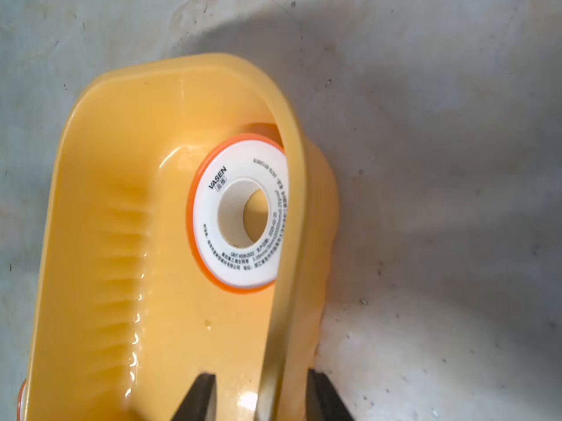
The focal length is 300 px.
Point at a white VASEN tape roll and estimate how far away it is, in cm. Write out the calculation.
Position in the image: (245, 166)
Endpoints: (225, 288), (247, 134)
Apparent size = sqrt((247 - 225)**2 + (288 - 134)**2) = 156 px
Actual size ~ 6.7 cm
Distance from the camera = focal length * actual size / apparent size = 300 * 6.7 / 156 = 12.9 cm
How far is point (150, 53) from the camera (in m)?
0.234
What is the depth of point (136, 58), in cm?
24.5
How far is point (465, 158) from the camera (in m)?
0.117
